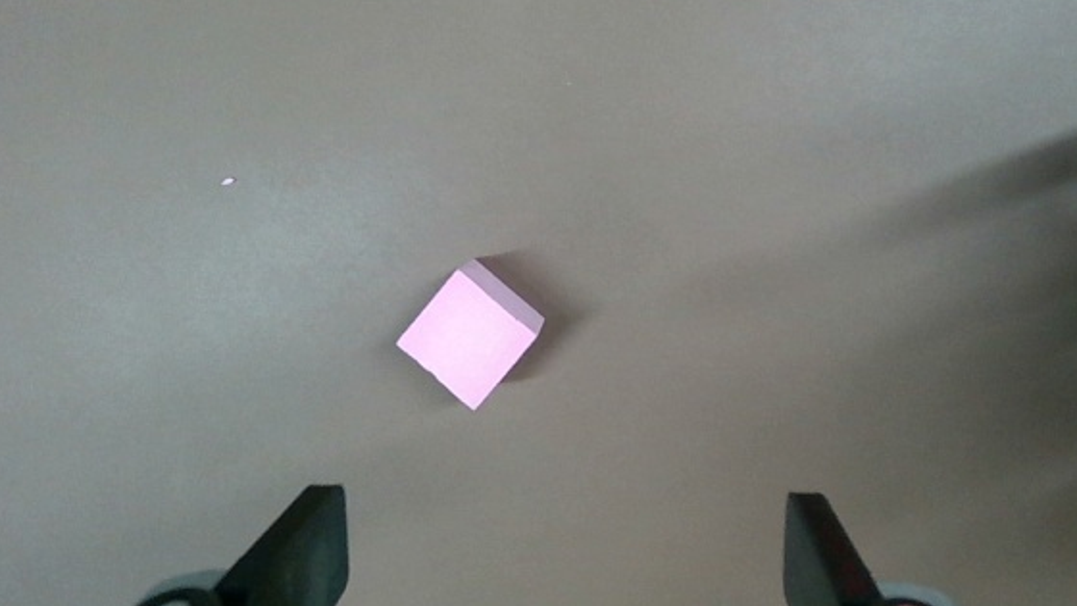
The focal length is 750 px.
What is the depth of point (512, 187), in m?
0.495
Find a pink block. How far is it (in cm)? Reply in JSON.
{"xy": [477, 328], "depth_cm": 44.2}
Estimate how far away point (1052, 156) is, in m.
0.495
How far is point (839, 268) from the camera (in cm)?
50.0
